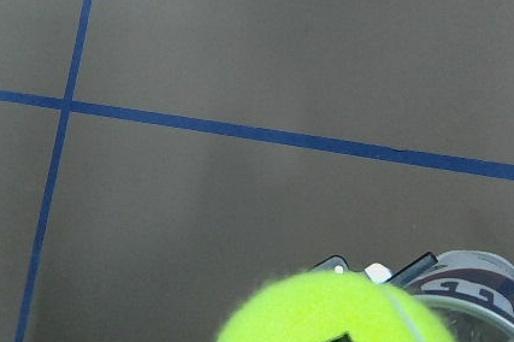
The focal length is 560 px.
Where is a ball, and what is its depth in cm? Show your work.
Position in the image: (317, 329)
Edges: (222, 328), (445, 328)
Size in pixels = 445 - 222 = 223 px
Physical size ≈ 4.6 cm
Distance = focal length × physical size / size in pixels = 560 × 4.6 / 223 = 11.6 cm
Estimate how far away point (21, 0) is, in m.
0.556
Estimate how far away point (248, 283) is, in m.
0.422
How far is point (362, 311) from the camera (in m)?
0.107
